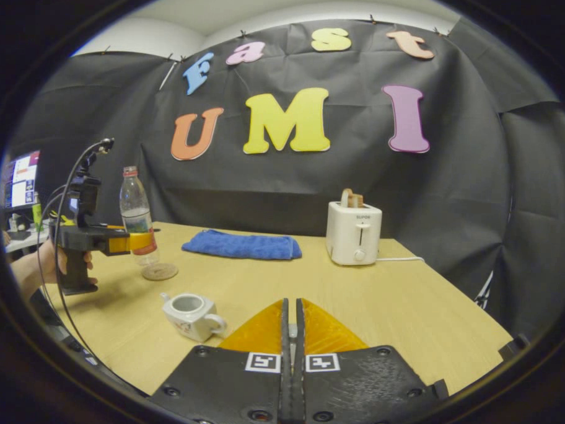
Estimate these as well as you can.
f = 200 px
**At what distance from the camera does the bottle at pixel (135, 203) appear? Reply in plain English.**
Somewhere near 32.1 cm.

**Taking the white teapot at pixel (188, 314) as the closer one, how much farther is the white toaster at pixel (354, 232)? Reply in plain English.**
Something like 29.0 cm.

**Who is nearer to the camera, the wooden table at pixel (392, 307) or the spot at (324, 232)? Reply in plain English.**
Should be the wooden table at pixel (392, 307).

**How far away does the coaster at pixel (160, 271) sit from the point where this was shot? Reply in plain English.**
Approximately 41.1 cm.

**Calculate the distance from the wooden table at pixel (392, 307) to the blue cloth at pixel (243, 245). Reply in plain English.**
Estimated: 46.0 cm.

